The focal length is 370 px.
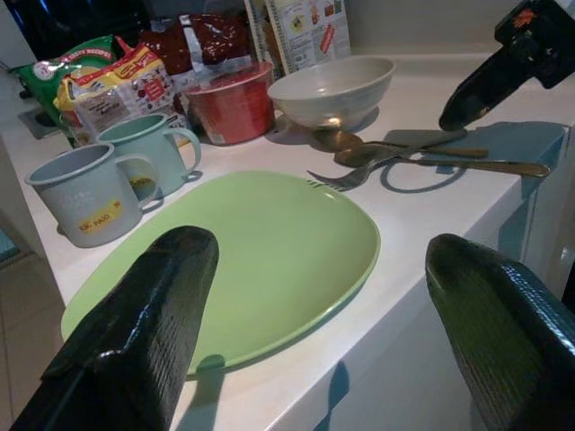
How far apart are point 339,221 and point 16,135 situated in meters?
0.908

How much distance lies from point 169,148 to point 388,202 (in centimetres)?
24.8

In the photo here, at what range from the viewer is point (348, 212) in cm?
29.3

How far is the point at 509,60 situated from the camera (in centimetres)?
25.4

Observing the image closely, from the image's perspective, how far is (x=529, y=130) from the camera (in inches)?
14.20

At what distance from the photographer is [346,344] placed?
20.7cm

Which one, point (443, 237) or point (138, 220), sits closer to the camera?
point (443, 237)

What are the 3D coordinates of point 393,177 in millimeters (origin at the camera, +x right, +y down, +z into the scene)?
(97, -34, 345)

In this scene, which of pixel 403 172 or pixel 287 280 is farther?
pixel 403 172

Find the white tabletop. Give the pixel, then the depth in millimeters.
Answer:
[431,202], 300 millimeters

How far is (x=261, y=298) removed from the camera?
253mm

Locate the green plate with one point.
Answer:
(243, 261)

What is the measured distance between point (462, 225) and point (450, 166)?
0.088 meters

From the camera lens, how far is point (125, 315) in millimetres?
62

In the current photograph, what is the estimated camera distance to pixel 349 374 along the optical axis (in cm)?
21.3

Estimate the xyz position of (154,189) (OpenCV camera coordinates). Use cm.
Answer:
(-14.6, -2.5, 38.7)

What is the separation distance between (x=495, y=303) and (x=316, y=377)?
145 mm

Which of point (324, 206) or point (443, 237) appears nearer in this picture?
point (443, 237)

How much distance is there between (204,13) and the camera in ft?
1.879
